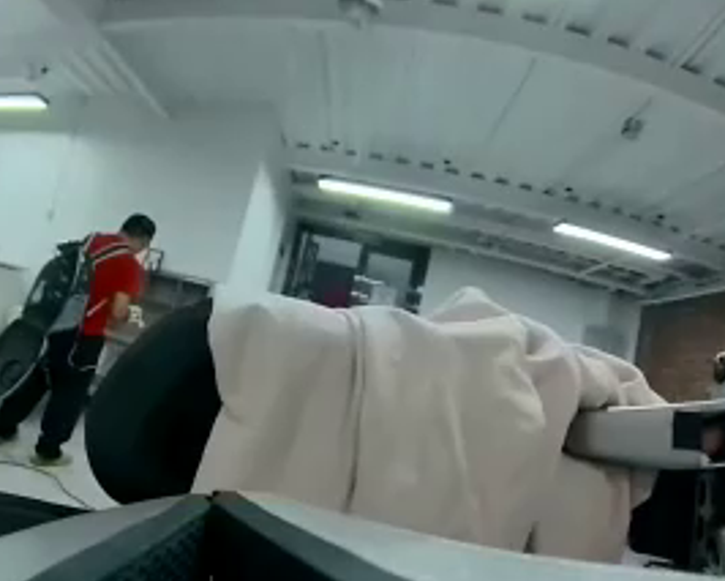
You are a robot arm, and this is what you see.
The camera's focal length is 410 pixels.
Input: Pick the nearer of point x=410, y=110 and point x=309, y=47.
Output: Between point x=309, y=47 and point x=410, y=110, the nearer to the camera turns out to be point x=309, y=47.
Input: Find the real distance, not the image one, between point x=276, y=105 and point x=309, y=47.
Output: Going straight from point x=276, y=105 to point x=309, y=47 covers 84 centimeters.
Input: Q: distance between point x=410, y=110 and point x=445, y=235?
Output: A straight line from point x=410, y=110 to point x=445, y=235 would be 221 centimeters long.
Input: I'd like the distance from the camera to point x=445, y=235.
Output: Seen from the camera, point x=445, y=235 lies at a depth of 510 centimeters.
